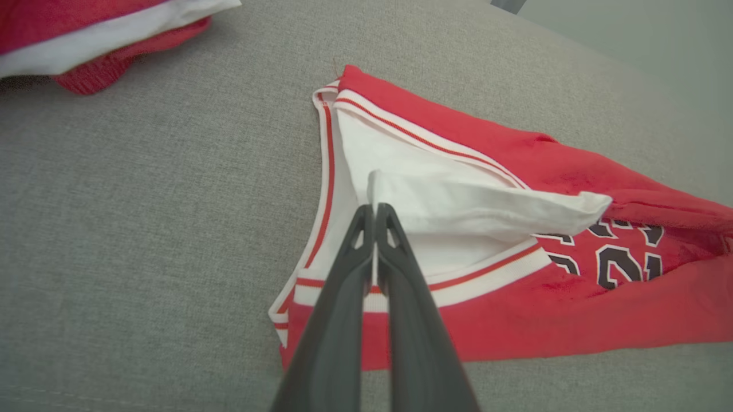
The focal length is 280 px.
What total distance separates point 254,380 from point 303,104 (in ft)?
0.556

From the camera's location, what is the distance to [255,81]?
0.194m

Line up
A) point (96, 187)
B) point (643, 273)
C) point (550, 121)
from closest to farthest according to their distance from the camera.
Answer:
point (96, 187), point (643, 273), point (550, 121)

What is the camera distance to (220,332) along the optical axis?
141 mm

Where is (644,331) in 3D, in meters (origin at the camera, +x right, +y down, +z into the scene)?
(0.194, 0.093, 0.183)

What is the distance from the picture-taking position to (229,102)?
18.3cm

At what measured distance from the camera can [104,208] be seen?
14.3 centimetres

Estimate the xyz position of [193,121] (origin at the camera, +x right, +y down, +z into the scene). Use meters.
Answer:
(-0.106, -0.047, 0.172)

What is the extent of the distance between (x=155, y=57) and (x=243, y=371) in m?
0.204

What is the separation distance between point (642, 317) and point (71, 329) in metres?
0.340

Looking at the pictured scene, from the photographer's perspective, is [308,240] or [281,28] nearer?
[308,240]

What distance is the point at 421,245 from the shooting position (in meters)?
0.165

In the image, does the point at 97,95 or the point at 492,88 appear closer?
the point at 97,95

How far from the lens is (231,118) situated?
0.178 meters

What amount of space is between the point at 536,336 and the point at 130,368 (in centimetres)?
21.9

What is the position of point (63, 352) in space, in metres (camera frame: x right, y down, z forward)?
(-0.145, 0.075, 0.124)

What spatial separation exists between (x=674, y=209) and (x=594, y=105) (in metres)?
0.138

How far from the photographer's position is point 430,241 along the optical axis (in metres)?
0.167

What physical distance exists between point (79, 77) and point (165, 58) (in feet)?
0.169

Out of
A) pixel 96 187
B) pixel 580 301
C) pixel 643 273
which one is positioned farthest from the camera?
pixel 643 273

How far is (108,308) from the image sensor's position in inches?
5.18

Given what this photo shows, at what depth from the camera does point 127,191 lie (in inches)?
5.84

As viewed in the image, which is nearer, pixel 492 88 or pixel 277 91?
pixel 277 91
